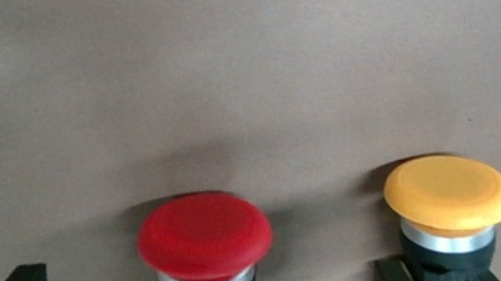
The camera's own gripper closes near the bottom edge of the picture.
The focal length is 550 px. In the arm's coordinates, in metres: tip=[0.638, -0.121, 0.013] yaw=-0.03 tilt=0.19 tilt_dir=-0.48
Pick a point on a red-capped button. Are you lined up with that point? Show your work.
Red-capped button: pixel (201, 238)
Going straight down, the gripper lands at: (210, 271)
Offset right in the picture ≈ -0.002 m
Offset up in the picture ≈ 0.013 m
Picture right, in the arm's axes = (cos(yaw), sin(yaw)) = (cos(-0.03), sin(-0.03)) = (1.000, -0.030)
Picture up, in the arm's axes = (-sin(yaw), cos(yaw)) = (0.030, 1.000)
Move = offset right × picture right + offset up × picture up = -0.002 × (1.000, -0.030) + 0.013 × (0.030, 1.000) = (-0.002, 0.013) m
Target = tip + move = (0.638, -0.121) + (-0.002, 0.013) = (0.636, -0.108) m
Distance to move = √((-0.002)² + 0.013²) = 0.013 m
Lined up (within 0.02 m)? 0.013 < 0.02, so yes
